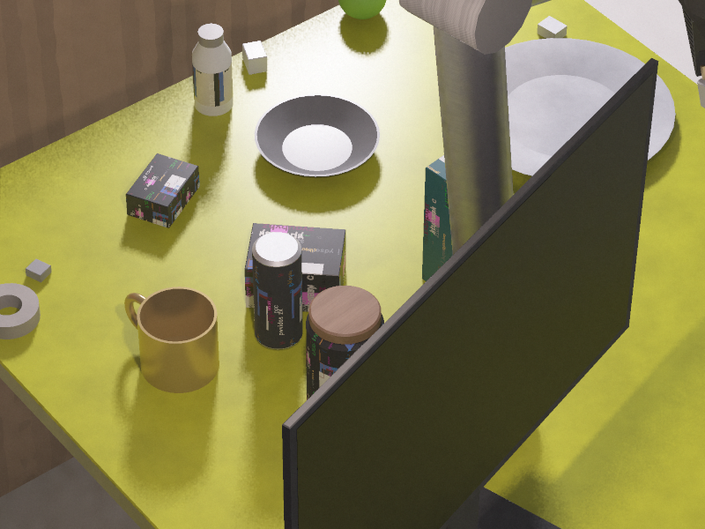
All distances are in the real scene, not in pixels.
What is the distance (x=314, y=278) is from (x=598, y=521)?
425 mm

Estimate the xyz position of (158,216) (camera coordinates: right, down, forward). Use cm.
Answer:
(-22.3, -5.5, 298.7)

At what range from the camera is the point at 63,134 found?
11.703 ft

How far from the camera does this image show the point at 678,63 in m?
4.676

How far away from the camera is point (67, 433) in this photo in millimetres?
2766

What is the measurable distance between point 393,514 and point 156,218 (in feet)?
2.376

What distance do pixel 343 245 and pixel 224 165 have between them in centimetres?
25.1

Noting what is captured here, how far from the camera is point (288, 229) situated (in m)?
2.904

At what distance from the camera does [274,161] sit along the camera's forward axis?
9.986ft

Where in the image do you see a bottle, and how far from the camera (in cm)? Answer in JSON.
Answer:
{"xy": [212, 72], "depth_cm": 308.8}

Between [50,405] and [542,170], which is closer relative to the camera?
[542,170]

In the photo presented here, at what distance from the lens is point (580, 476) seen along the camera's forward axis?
2.725m

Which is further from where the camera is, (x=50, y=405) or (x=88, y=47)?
(x=88, y=47)

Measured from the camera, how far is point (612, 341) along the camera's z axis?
8.782 ft

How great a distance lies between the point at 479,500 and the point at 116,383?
16.65 inches

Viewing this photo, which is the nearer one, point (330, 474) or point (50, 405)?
point (330, 474)

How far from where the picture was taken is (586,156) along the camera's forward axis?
2.400 meters

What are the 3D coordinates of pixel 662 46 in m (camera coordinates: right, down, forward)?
(0.560, -0.394, 4.712)
